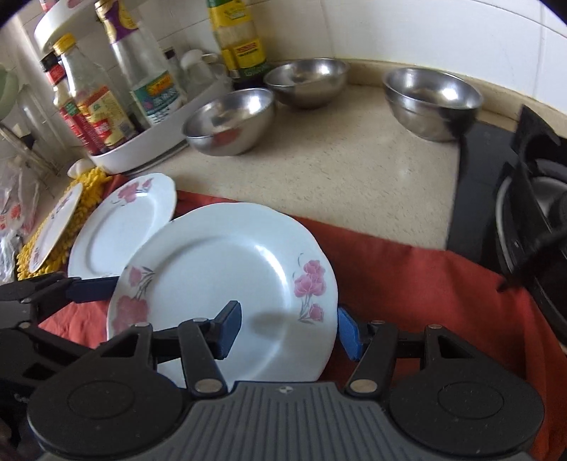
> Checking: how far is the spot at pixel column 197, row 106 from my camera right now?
12.8 inches
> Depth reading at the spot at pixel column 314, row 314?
5.4 inches
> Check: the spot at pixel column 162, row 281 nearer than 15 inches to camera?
yes
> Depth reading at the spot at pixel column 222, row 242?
7.2 inches
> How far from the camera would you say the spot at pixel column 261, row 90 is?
11.3 inches
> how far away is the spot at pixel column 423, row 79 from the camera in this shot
9.4 inches
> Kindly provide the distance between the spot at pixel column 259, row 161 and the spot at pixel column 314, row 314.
7.9 inches
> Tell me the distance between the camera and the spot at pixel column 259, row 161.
11.2 inches
